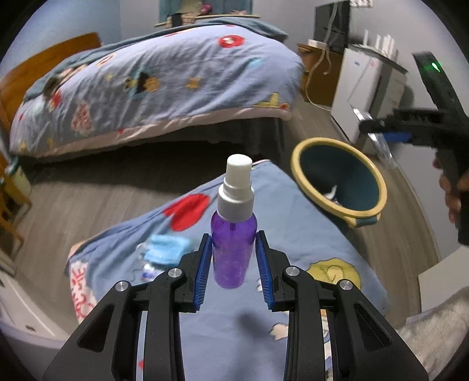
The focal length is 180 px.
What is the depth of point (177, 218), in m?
0.31
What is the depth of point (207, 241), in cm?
10.7
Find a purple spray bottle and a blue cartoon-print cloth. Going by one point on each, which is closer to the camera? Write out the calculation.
Purple spray bottle: at (233, 220), depth ≈ 10.0 cm
Blue cartoon-print cloth: at (233, 339), depth ≈ 19.4 cm
Depths: 10.0 < 19.4
Closer: purple spray bottle
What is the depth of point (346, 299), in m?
0.05
